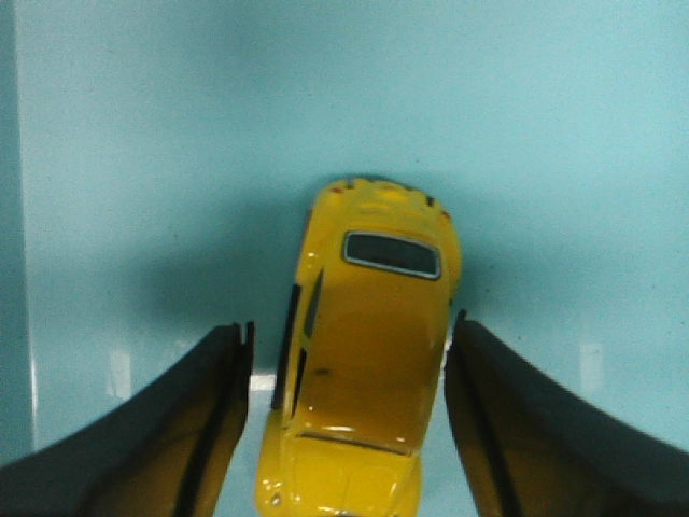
Estimate the camera's range to pixel [229, 334]. 11.2 cm.
What's farther from the viewpoint: pixel [218, 257] or pixel [335, 334]? Pixel [218, 257].
Which object lies further away from the lens, pixel [519, 46] or pixel [495, 477]? Pixel [519, 46].
What distance is pixel [140, 147] from the camera at? 15.5 cm.
Determine the distance from pixel [494, 16] to pixel [335, 334]. 10.5 cm.
So how far away from us is pixel [494, 16] in this picture? 15.8 cm.
Let me check the distance from pixel [495, 477] to pixel [519, 46]. 12.1 cm.
